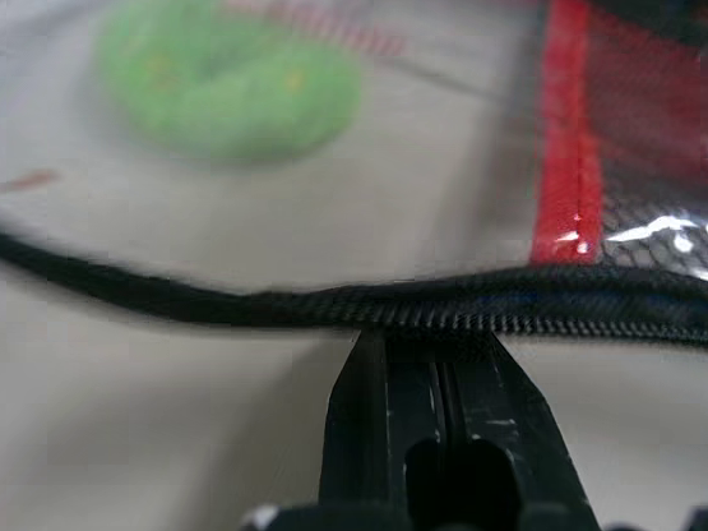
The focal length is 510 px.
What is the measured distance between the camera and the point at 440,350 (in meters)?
0.07

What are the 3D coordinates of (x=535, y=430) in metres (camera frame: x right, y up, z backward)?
(0.022, -0.020, -0.060)

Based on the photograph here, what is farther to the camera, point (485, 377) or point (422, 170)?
point (422, 170)

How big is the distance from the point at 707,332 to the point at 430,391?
0.04 meters

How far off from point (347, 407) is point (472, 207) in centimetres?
9.0

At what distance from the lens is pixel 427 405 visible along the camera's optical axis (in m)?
0.06

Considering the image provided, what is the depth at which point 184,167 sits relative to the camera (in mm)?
155

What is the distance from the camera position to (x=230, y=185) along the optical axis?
0.15m

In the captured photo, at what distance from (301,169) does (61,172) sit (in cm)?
7.1

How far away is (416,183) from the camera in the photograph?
0.494 feet

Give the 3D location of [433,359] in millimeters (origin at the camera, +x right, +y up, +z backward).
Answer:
(10, -12, -66)

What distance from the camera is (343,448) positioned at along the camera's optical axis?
2.46 inches

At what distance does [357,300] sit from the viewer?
0.07 metres

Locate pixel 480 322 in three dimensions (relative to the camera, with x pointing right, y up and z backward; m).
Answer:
(0.017, -0.008, -0.068)

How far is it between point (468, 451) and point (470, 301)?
0.02 metres

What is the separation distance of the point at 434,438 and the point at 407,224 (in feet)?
0.29

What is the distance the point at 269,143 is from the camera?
16.1cm

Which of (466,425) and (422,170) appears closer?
(466,425)

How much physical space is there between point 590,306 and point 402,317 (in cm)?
2.6

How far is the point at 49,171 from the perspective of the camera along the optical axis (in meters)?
0.15
